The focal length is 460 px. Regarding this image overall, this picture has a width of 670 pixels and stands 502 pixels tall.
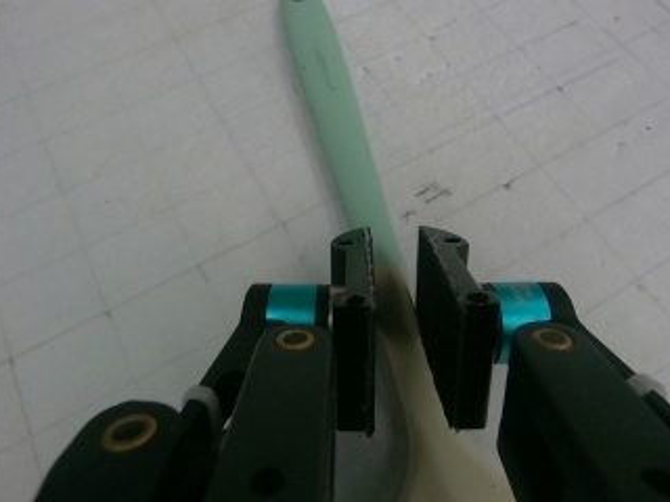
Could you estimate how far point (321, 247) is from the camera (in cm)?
11.9

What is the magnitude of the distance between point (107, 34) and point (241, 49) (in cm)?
4.6

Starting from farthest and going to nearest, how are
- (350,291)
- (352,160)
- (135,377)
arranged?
(352,160) → (135,377) → (350,291)

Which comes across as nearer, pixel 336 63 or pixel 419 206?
pixel 419 206

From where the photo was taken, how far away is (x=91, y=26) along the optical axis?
0.153 meters

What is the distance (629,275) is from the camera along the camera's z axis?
114mm

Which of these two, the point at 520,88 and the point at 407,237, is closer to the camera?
the point at 407,237

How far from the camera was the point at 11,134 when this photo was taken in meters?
0.136

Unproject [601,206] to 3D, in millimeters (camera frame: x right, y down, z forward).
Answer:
(73, -12, 122)

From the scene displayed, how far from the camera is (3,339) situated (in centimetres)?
11.1

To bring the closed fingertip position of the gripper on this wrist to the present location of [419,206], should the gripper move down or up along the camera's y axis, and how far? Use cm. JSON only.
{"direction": "up", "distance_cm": 1.9}

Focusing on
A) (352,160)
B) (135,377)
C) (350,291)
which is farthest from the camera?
(352,160)

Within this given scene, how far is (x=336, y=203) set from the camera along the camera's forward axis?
12.4 centimetres

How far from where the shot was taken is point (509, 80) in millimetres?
140

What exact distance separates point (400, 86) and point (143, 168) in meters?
0.080

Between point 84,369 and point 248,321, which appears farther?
point 84,369

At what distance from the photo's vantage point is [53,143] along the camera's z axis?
0.134m

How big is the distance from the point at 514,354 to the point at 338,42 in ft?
0.389

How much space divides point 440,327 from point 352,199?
53 millimetres

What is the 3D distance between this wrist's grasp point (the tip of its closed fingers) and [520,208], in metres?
0.044

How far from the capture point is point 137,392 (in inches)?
4.17

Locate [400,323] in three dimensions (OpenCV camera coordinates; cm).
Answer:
(1.4, 1.5, 9.4)

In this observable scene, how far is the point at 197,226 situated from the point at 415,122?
6.9 centimetres

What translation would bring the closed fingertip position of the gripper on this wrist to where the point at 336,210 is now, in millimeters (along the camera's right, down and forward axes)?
(-12, -17, 11)

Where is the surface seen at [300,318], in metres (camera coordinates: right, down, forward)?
(-0.006, 0.012, 0.078)

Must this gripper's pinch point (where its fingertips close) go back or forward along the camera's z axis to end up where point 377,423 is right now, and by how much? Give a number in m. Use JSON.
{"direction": "back", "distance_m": 0.018}

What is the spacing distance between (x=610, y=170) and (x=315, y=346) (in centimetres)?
10.8
